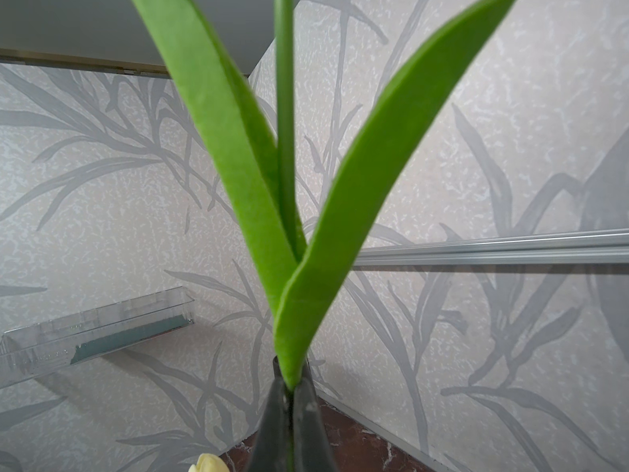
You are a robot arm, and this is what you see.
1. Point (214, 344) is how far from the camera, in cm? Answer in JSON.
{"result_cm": 73.4}
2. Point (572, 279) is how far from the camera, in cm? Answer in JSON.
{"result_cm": 36.9}
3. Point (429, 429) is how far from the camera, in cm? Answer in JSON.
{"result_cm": 57.0}
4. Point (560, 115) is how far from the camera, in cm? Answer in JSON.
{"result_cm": 34.8}
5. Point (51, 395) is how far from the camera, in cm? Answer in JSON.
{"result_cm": 51.8}
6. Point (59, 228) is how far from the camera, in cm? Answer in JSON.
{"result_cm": 54.8}
